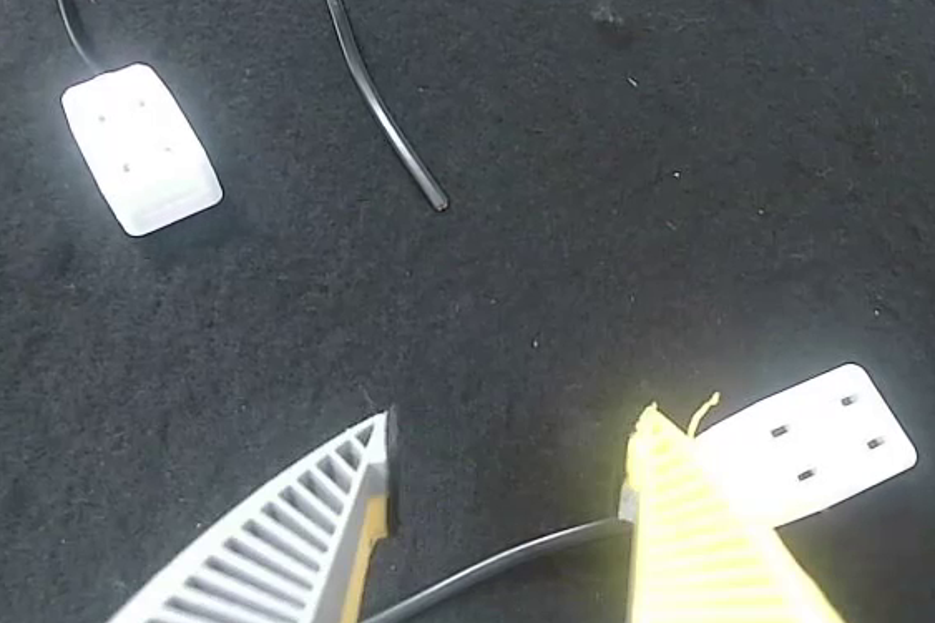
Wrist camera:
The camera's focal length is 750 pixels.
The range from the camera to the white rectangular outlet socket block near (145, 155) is 8.3 in.
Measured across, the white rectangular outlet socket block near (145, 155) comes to 1.2 in.
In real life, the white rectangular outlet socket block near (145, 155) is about 1.9 in long.
